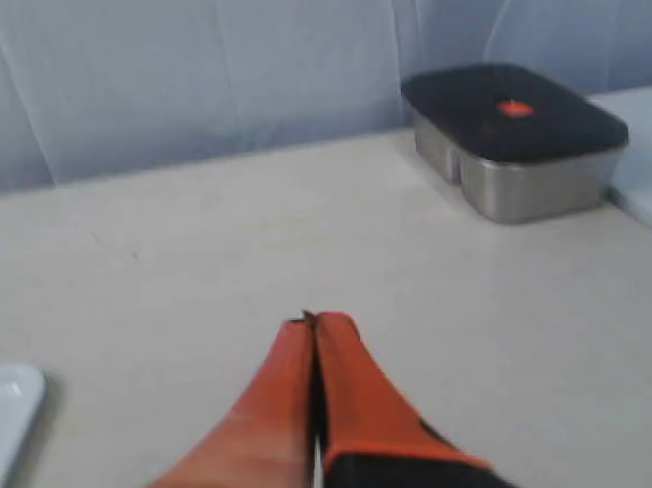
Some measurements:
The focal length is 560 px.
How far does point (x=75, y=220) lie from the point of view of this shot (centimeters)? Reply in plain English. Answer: Point (x=75, y=220) appears at a camera distance of 59.0 cm.
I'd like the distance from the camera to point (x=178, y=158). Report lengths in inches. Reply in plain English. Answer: Point (x=178, y=158) is at a depth of 28.5 in.
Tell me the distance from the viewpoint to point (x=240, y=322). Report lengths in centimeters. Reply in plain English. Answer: From the viewpoint of this photo, point (x=240, y=322) is 43.8 cm away.
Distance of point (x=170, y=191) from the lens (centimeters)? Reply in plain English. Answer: The range from the camera to point (x=170, y=191) is 63.0 cm.
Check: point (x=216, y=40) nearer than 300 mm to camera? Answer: No.
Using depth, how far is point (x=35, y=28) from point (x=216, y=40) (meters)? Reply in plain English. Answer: Going straight from point (x=35, y=28) to point (x=216, y=40) covers 0.197 m.
